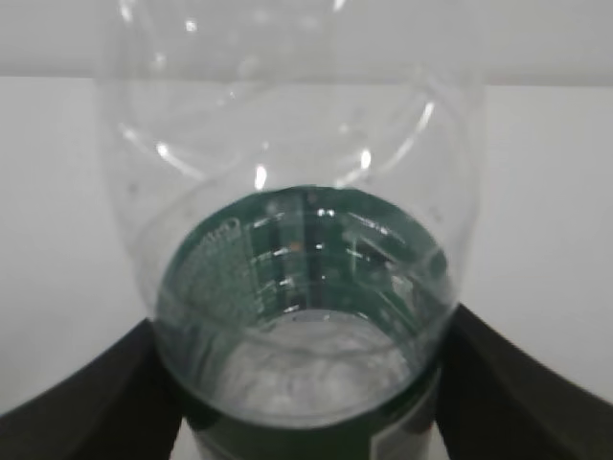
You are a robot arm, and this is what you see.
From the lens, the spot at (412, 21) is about 34 centimeters away.
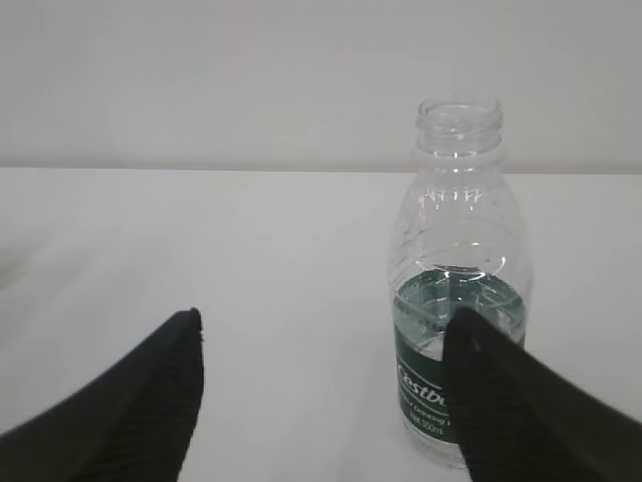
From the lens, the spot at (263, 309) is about 36 centimeters away.
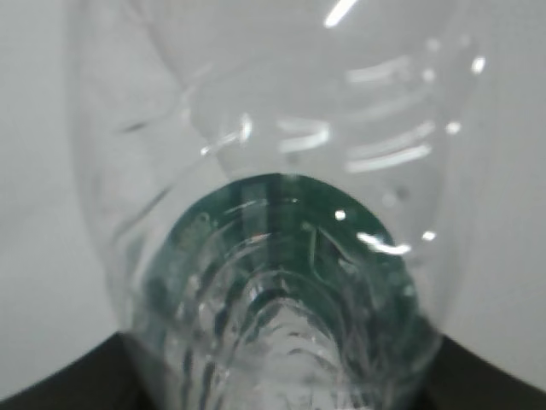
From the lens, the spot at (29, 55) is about 32 centimeters away.
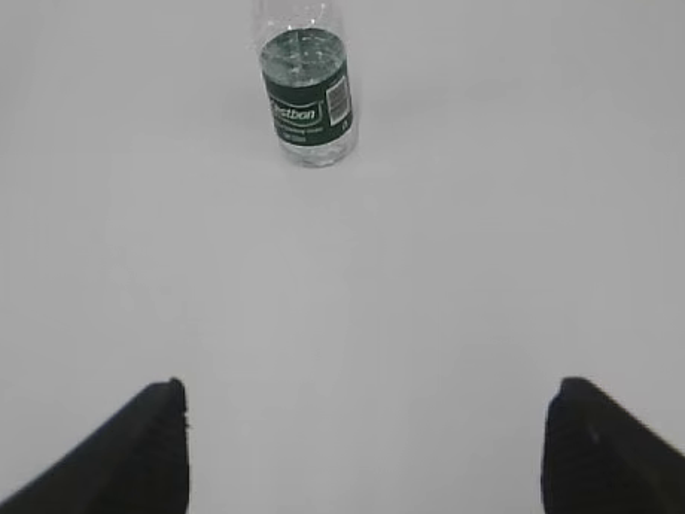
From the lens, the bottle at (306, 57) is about 45 centimeters away.
